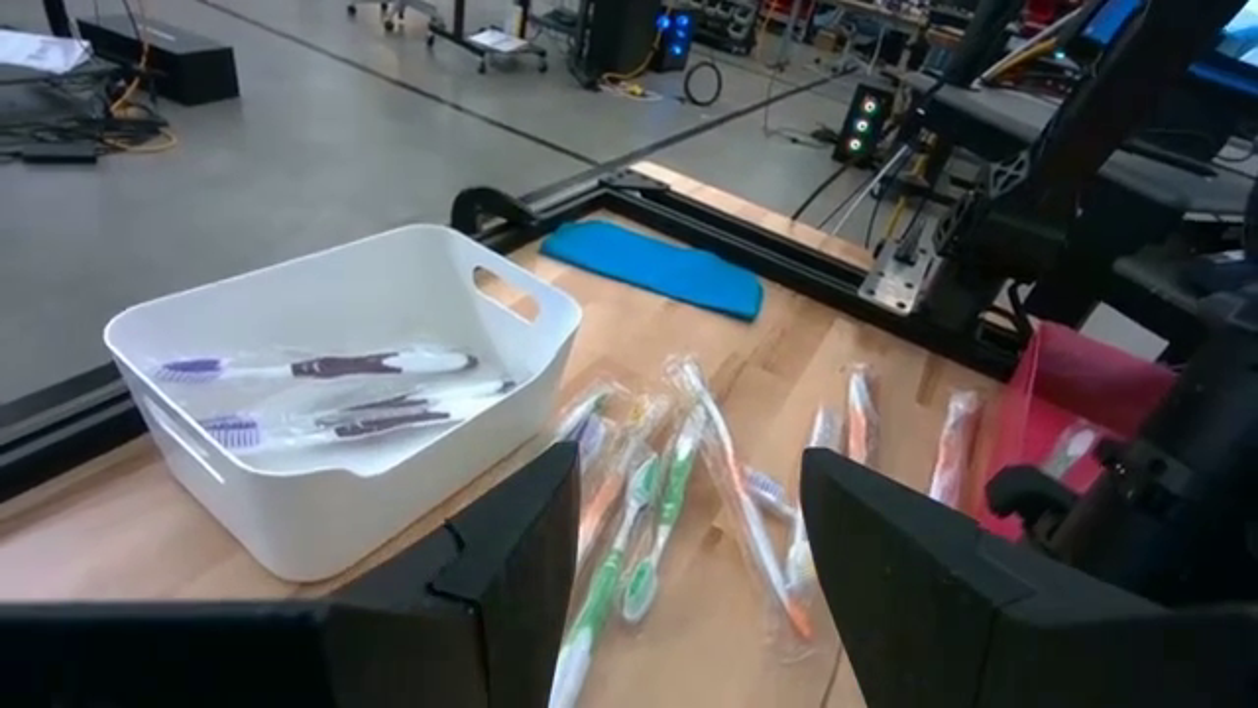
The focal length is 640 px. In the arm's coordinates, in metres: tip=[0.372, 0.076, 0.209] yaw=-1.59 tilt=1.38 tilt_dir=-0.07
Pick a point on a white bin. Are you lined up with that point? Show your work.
White bin: pixel (293, 423)
Spot straight below the gripper: below the image
Error right in the image ≈ -0.153 m
Error up in the image ≈ 0.181 m
Image right, in the arm's axes = (cos(yaw), sin(yaw)) = (cos(-1.59), sin(-1.59)) = (-0.019, -1.000)
Image up, in the arm's axes = (-sin(yaw), cos(yaw)) = (1.000, -0.019)
Move = error right × image right + error up × image up = -0.153 × (-0.019, -1.000) + 0.181 × (1.000, -0.019) = (0.184, 0.150) m
Goal = tip + move = (0.372, 0.076) + (0.184, 0.150) = (0.556, 0.226) m
Distance to move = √(0.184² + 0.150²) = 0.237 m
Lined up (within 0.02 m)? 0.237 ≥ 0.02, so no
